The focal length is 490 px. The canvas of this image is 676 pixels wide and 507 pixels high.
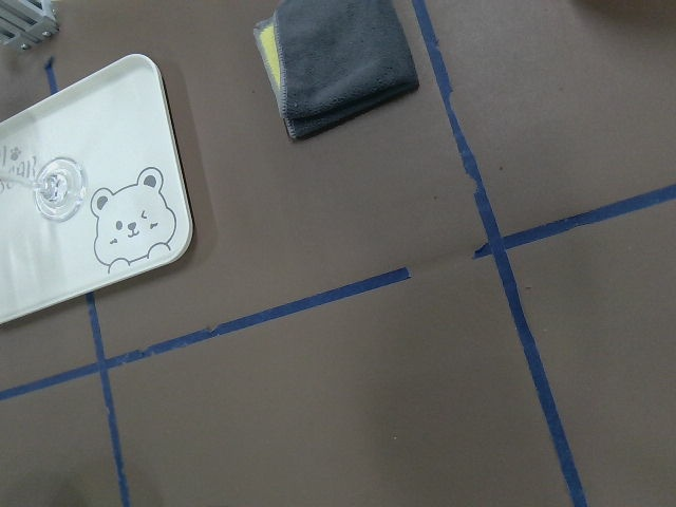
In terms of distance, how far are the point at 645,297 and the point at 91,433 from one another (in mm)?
511

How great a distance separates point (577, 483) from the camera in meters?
0.35

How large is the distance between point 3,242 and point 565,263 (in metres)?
0.58

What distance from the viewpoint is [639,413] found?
34.0 cm

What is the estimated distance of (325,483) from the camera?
0.41 metres

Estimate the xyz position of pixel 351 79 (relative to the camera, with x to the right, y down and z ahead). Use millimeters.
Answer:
(10, -147, 418)

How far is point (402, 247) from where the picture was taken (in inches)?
15.93

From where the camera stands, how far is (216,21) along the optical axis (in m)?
0.49

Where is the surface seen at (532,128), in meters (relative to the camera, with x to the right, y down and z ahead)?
(0.151, -0.096, 0.380)

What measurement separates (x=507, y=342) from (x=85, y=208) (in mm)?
438

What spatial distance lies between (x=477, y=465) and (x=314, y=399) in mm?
140

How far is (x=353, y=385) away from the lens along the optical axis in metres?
0.41

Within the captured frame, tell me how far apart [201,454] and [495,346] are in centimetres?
28.1

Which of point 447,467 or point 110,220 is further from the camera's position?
point 110,220

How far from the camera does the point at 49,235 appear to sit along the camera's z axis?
0.53m

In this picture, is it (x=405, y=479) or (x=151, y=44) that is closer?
(x=405, y=479)

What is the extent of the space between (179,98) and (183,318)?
0.722ft

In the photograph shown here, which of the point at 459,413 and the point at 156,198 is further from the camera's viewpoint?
the point at 156,198

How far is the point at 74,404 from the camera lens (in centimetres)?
50.0

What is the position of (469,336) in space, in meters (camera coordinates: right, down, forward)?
(0.102, 0.066, 0.381)

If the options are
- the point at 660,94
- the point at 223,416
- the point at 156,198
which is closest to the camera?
the point at 660,94

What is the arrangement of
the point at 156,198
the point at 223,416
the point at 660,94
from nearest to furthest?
the point at 660,94
the point at 223,416
the point at 156,198

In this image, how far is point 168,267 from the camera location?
47.8 cm
